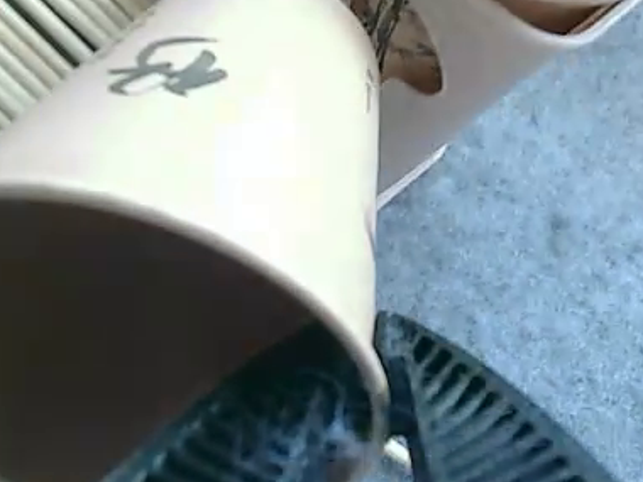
Q1. Camera-to-surface at (535, 472) range? I need it in mm. Use a full sentence.
A1. From where the picture was taken, the surface at (535, 472) is about 85 millimetres away.

Q2. Relative to the surface at (80, 34), how far back does the surface at (577, 114) sit? I need it in mm. Use a full sentence.
A2. Taking the surface at (80, 34) as the reference, the surface at (577, 114) is farther away by 54 millimetres.

Q3. Say the depth of the surface at (54, 4). I need it in mm. Use a full sentence.
A3. Relative to the camera, the surface at (54, 4) sits at a depth of 287 millimetres.

